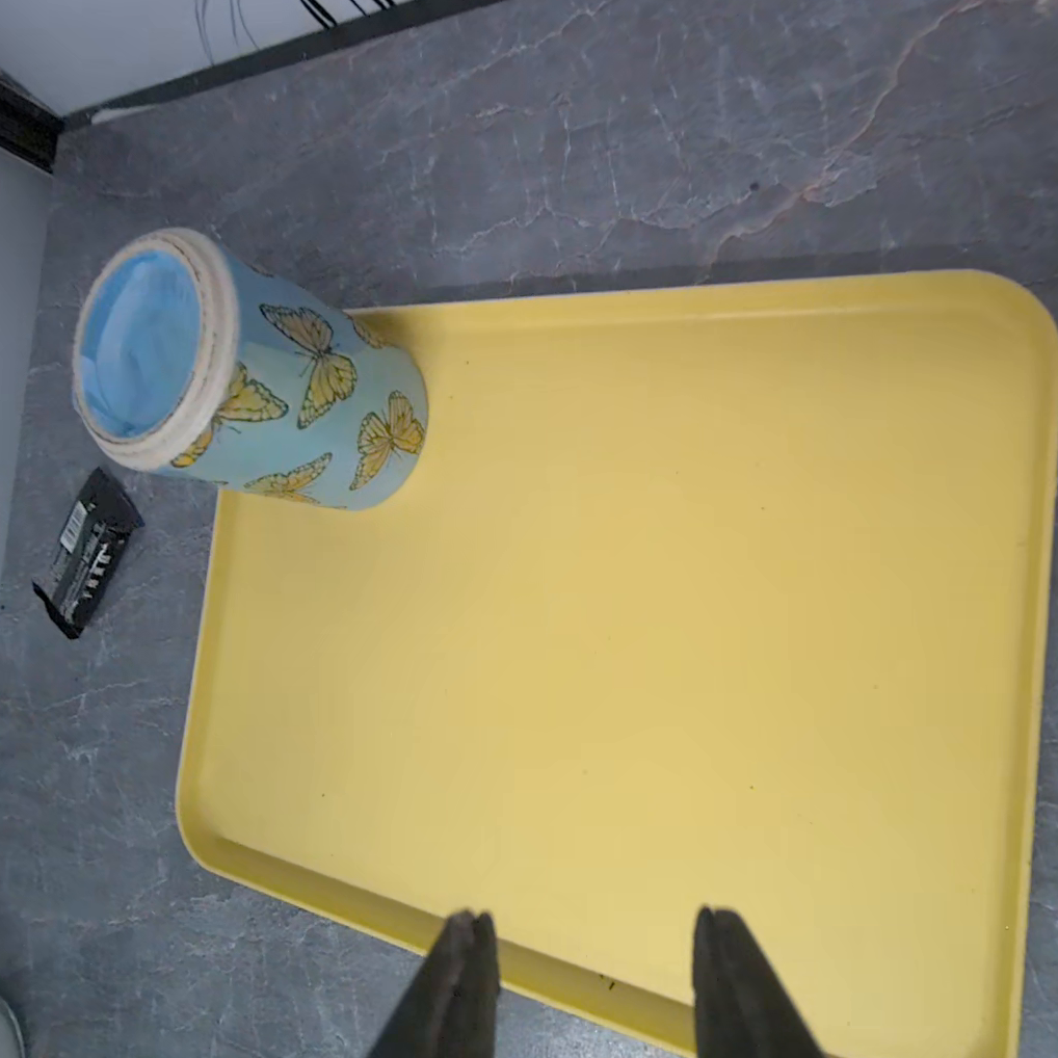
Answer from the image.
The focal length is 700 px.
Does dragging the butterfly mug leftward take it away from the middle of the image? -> yes
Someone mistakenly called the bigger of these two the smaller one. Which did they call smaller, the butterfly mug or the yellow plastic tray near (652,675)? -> the yellow plastic tray
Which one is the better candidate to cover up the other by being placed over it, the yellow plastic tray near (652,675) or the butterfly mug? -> the yellow plastic tray
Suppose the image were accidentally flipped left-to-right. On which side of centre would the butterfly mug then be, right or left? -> right
